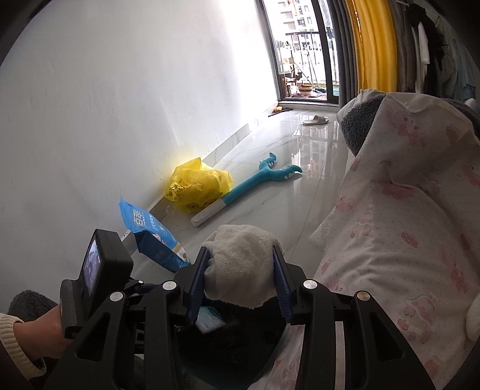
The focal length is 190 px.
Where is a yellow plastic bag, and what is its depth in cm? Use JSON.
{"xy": [195, 184], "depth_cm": 85.7}
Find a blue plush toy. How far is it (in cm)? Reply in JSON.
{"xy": [265, 174], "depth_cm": 97.8}
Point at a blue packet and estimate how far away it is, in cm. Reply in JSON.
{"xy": [154, 238], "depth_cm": 53.9}
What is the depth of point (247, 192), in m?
0.970
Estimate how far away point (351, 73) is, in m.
1.100
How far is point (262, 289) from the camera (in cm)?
10.0
